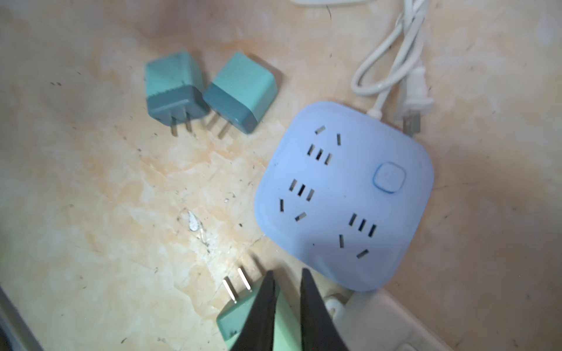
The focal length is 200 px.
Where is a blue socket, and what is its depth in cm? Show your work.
Position in the image: (343, 194)
Edge pixels: (272, 156), (415, 232)
Apparent size = √((415 - 272)² + (232 - 156)²) = 162 px
True size ≈ 9.8 cm
Distance from the camera = focal length · true size / apparent size = 200 · 9.8 / 162 = 12.1 cm
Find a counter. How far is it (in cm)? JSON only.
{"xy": [91, 213], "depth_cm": 17.7}
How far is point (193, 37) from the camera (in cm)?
19.2
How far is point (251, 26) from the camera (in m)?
0.185
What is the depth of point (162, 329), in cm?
15.5
